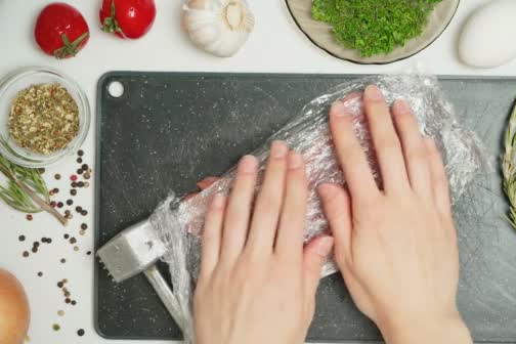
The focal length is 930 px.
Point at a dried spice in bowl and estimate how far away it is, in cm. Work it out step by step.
Location: (44, 118)
Opposite edges: (11, 137), (75, 100)
Apparent size = √((75 - 11)² + (137 - 100)²) = 74 px
Physical size ≈ 5.6 cm
Distance = focal length · physical size / apparent size = 930 · 5.6 / 74 = 70.4 cm
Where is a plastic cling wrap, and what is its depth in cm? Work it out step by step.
Location: (323, 166)
Opposite edges: (166, 243), (448, 104)
Apparent size = √((448 - 166)² + (243 - 104)²) = 314 px
Physical size ≈ 23.7 cm
Distance = focal length · physical size / apparent size = 930 · 23.7 / 314 = 70.2 cm
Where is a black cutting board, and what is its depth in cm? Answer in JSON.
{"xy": [233, 127], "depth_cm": 72.7}
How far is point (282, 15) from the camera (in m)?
0.722
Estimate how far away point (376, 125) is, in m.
0.677
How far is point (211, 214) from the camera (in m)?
0.689
